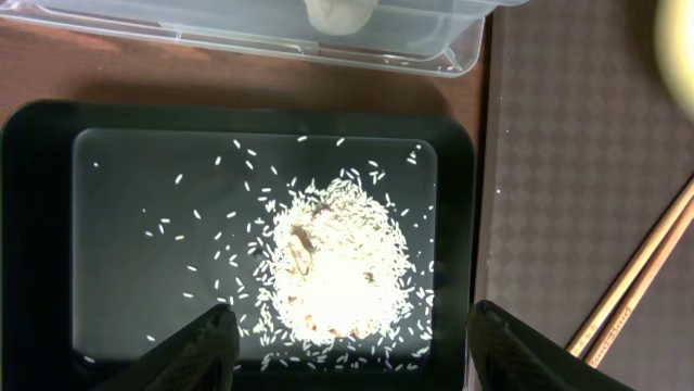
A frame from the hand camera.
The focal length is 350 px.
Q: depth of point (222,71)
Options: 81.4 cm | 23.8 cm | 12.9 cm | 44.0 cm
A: 23.8 cm
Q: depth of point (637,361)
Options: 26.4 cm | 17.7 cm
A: 26.4 cm
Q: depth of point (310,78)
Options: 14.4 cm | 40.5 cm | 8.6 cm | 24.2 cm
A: 24.2 cm
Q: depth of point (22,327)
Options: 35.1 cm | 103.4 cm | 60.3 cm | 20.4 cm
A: 20.4 cm
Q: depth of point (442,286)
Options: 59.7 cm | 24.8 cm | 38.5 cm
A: 24.8 cm
